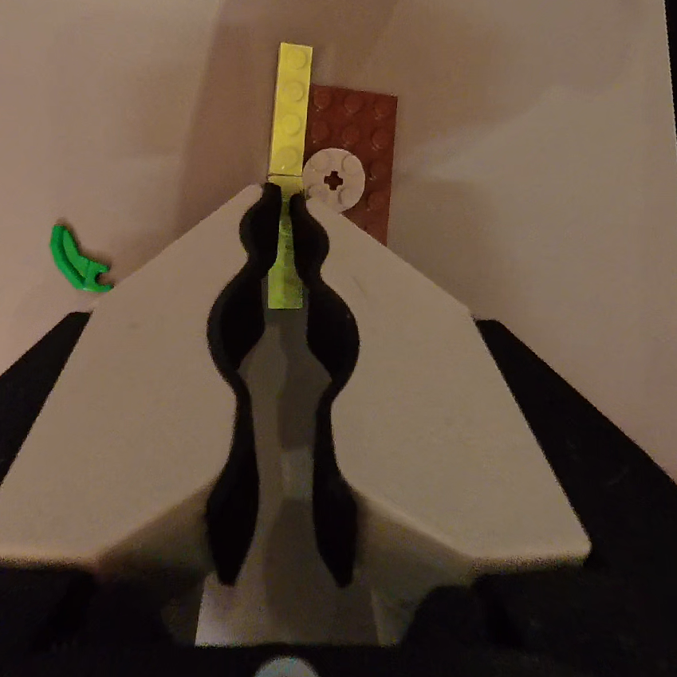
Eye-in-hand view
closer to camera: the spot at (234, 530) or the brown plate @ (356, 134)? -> the spot at (234, 530)
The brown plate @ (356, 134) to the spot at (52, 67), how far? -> about 76mm
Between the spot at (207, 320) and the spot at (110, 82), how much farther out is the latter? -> about 52mm
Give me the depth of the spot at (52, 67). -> about 142mm
